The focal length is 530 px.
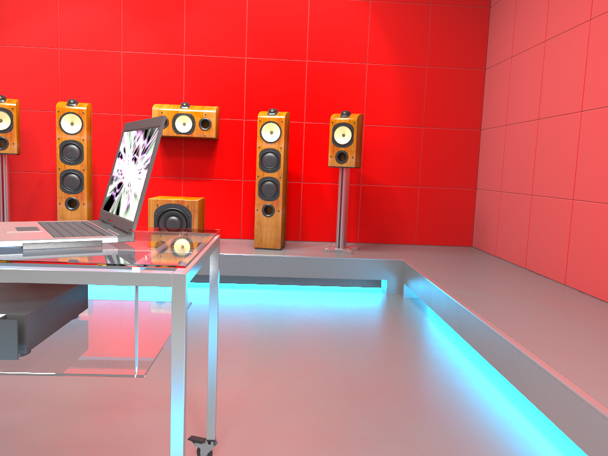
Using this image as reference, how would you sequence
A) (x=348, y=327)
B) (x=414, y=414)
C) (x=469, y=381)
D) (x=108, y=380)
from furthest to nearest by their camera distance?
(x=348, y=327) → (x=469, y=381) → (x=108, y=380) → (x=414, y=414)

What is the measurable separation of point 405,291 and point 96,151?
8.95 feet

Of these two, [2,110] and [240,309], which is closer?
[240,309]

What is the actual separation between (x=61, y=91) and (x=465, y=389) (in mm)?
3805

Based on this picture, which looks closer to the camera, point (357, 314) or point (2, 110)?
point (357, 314)

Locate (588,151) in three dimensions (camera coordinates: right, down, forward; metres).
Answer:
(1.56, -0.42, 2.90)

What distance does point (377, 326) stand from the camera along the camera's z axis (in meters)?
2.97

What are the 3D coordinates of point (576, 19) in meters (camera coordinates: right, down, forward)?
(1.58, -1.21, 3.05)

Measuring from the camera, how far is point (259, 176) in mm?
3911

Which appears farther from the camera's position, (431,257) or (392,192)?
(392,192)

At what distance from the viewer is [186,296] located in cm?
96

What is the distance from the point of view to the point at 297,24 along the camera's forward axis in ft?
14.1

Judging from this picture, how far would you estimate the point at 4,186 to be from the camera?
12.6ft

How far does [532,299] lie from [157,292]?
2.33 meters

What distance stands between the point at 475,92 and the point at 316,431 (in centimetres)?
351

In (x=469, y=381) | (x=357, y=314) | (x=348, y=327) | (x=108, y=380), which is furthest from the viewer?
(x=357, y=314)

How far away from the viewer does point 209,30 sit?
4268 mm

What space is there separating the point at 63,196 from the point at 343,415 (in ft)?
9.35

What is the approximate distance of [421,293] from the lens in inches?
127

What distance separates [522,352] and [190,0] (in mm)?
3684

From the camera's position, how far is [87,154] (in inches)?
152

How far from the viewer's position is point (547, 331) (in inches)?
84.4

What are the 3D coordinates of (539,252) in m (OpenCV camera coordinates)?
(1.52, 0.16, 3.40)
